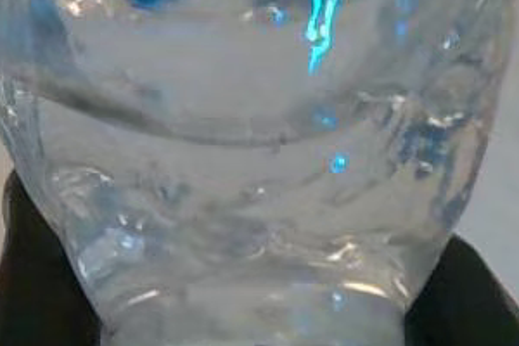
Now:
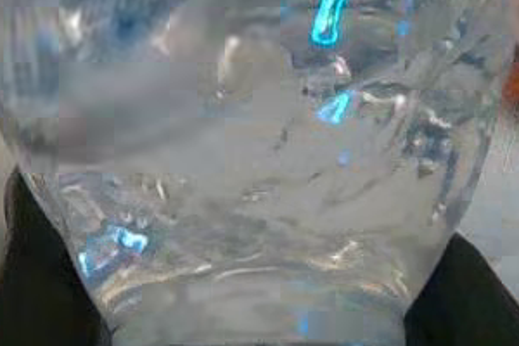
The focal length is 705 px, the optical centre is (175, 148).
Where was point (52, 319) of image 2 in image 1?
on the gripper
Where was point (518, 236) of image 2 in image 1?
out of view
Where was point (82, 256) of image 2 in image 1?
moved
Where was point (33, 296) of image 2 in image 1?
on the gripper
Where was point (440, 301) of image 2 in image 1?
on the gripper
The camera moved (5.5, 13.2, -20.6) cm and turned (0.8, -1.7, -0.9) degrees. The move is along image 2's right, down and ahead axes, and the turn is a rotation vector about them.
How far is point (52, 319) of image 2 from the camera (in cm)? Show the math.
Same point in image 1: it moves with the camera, so can't triangulate
Depth ≈ 6.3 cm
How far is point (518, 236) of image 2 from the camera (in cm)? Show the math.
Same point in image 1: out of view, so can't triangulate
Depth ≈ 39.5 cm
